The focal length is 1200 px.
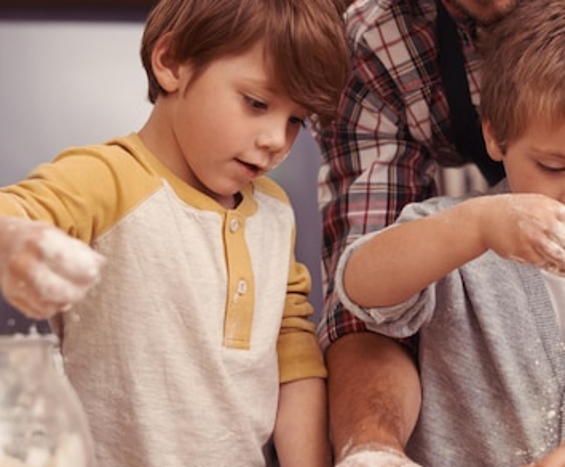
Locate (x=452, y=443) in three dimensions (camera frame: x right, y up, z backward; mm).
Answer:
(222, -274, -1565)

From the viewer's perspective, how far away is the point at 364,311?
1.45m

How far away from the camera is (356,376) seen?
155cm

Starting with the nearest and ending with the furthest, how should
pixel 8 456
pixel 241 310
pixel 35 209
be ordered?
pixel 8 456 → pixel 35 209 → pixel 241 310

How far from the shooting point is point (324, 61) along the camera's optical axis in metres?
1.39

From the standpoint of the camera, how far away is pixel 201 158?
1383 mm

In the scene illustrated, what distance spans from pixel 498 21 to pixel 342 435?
61 centimetres

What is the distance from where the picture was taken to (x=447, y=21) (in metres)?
1.74

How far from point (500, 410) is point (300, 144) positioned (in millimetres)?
1705

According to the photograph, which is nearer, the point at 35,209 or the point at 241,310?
the point at 35,209

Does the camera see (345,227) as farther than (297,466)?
Yes

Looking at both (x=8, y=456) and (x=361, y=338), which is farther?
(x=361, y=338)

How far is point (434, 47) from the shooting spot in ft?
5.76

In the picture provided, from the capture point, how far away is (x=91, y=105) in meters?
3.11

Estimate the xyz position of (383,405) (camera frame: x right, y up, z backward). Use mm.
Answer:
(125, -213, -1483)

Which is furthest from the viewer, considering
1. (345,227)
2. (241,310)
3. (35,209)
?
(345,227)

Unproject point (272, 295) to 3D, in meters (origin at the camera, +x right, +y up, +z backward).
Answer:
(-0.01, -0.07, -1.45)

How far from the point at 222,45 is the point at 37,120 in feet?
5.81

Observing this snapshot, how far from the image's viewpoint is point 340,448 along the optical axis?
144 cm

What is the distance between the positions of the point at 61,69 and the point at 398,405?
1.85 metres

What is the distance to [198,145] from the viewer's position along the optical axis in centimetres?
138

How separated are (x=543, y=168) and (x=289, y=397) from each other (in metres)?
0.42

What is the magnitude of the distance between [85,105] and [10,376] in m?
2.34
